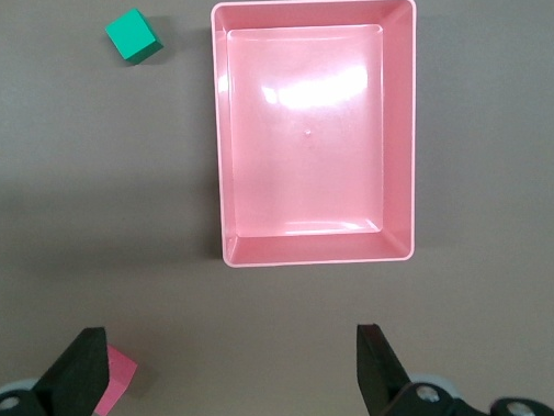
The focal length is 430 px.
Which side should I shove the green cube at (129, 32) from, left or right, so it slides out of the frame across the closer side edge?
Right
Compared with the green cube at (129, 32), is the pink bin at (315, 76) the object that calls for a narrower grip from the robot hand?
No
Suppose a life-size photo of the pink bin at (315, 76) is scaled to the real-world size of the green cube at (129, 32). Does it get reduced?
Yes
